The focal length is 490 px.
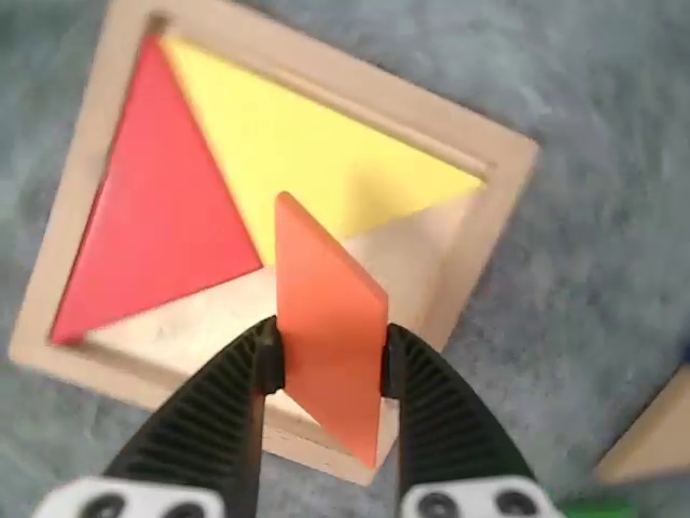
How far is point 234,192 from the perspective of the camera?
5.70 inches

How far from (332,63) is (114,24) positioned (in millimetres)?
62

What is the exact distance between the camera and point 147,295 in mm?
152

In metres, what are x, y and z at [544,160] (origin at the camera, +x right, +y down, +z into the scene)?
(0.065, -0.029, 0.155)

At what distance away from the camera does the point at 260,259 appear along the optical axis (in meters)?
0.150

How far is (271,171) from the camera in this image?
0.472 ft

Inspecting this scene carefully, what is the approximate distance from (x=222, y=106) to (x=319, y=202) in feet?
0.127

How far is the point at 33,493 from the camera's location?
173 millimetres

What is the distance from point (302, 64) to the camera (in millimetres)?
139

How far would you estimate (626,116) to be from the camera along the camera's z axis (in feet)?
0.503

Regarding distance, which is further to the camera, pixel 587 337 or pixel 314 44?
pixel 587 337

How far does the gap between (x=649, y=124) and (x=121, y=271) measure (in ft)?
0.560

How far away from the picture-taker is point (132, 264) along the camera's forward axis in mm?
150

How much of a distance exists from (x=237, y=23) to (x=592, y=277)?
137 millimetres

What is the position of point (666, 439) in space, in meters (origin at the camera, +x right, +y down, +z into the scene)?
(0.114, 0.065, 0.170)

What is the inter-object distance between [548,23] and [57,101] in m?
0.148

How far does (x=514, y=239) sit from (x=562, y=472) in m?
0.091

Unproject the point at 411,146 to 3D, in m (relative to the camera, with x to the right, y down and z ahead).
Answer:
(0.021, -0.032, 0.145)

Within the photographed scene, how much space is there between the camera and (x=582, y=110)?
0.500 feet
